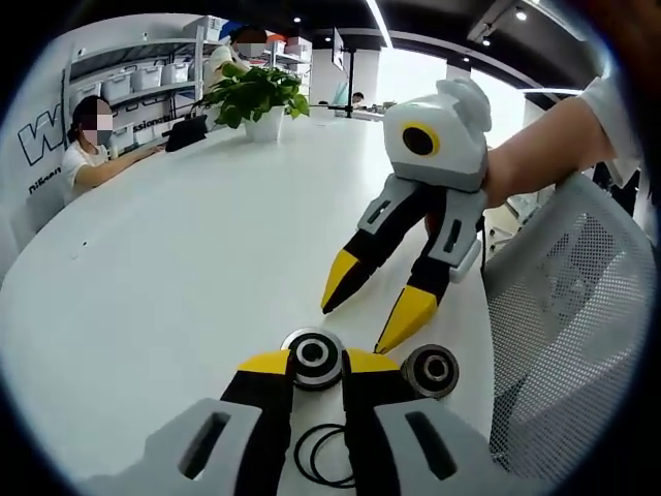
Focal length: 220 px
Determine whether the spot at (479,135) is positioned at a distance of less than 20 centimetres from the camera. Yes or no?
Yes.
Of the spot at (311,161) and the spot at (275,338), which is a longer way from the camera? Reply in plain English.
Comparing the spot at (275,338) and the spot at (311,161), the more distant object is the spot at (311,161).
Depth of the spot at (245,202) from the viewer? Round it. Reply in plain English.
Measured from the camera, the spot at (245,202) is 31 centimetres away.
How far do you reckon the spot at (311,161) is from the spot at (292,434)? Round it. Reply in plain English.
The spot at (292,434) lies at a distance from the spot at (311,161) of about 50 centimetres.
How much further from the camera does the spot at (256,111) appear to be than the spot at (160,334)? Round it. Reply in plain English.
The depth offset of the spot at (256,111) relative to the spot at (160,334) is 42 centimetres.
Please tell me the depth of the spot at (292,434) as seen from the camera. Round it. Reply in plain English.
The range from the camera to the spot at (292,434) is 10 centimetres.
